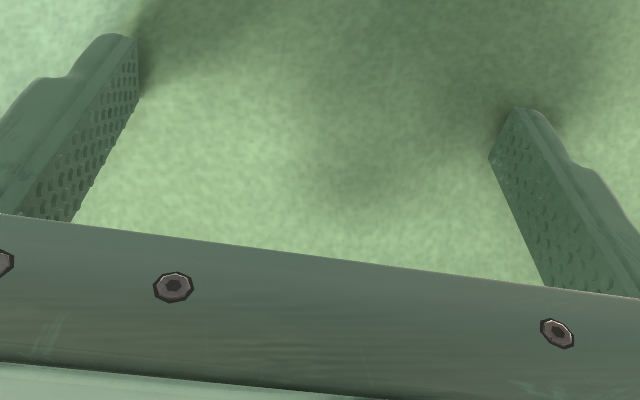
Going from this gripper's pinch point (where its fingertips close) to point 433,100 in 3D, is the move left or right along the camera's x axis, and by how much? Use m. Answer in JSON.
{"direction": "right", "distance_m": 0.034}

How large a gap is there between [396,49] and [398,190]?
0.146 feet

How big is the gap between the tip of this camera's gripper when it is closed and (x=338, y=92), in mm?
7

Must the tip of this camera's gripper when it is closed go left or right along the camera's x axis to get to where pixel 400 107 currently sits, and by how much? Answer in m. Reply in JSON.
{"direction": "right", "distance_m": 0.023}

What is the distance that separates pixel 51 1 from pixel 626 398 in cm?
16.3

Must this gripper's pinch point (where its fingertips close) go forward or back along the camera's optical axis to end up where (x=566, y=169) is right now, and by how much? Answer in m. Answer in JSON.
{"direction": "back", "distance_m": 0.024}

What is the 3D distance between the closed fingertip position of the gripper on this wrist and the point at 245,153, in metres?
0.030

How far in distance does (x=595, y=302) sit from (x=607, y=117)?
0.377 feet

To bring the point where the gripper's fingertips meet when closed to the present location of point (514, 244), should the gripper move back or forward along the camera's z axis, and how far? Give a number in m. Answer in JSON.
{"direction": "forward", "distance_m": 0.019}

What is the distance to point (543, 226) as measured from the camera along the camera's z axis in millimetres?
124

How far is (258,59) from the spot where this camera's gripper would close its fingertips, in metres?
0.025

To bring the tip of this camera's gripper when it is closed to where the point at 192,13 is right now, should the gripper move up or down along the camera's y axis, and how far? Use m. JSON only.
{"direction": "up", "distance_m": 0.026}

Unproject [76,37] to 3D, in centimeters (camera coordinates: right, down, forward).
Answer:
(-7.1, -4.8, 14.5)

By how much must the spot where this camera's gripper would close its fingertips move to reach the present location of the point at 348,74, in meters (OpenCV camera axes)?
(0.007, -0.010, 0.004)

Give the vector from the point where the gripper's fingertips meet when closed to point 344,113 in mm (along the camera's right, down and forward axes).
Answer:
(5, 2, 6)

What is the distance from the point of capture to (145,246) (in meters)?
0.064

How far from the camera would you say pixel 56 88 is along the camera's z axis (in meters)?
0.108

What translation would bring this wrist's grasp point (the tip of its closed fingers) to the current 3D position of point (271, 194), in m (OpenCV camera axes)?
(-0.018, 0.028, 0.008)

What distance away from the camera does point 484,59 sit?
15.7cm

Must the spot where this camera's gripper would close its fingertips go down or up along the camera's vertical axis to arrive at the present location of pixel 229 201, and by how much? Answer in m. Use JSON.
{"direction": "down", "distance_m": 0.030}
